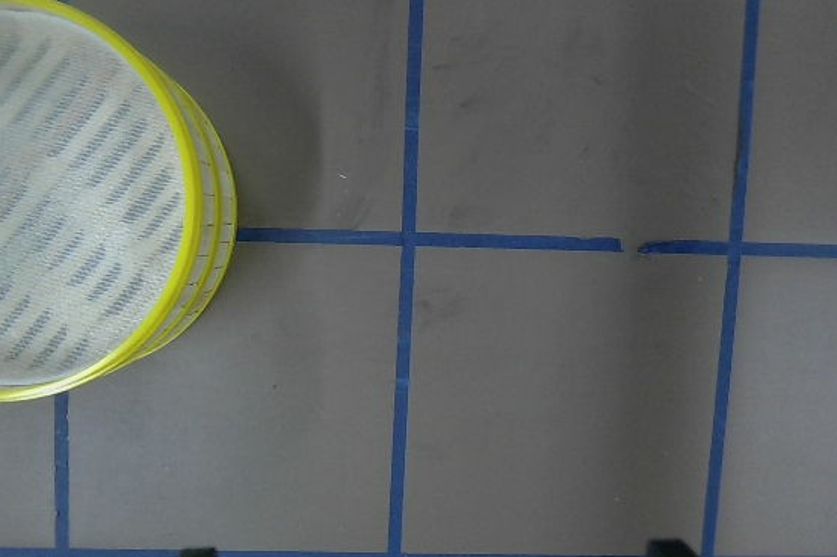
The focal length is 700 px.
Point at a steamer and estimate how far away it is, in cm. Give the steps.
Position in the image: (209, 224)
Edge pixels: (62, 3), (62, 391)
Size in the image = 391 - 3 = 388 px
True size ~ 20.1 cm
Depth = focal length * true size / size in the image = 700 * 20.1 / 388 = 36.3 cm
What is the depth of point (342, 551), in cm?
51.9
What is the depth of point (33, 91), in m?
0.39
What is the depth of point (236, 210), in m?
0.49
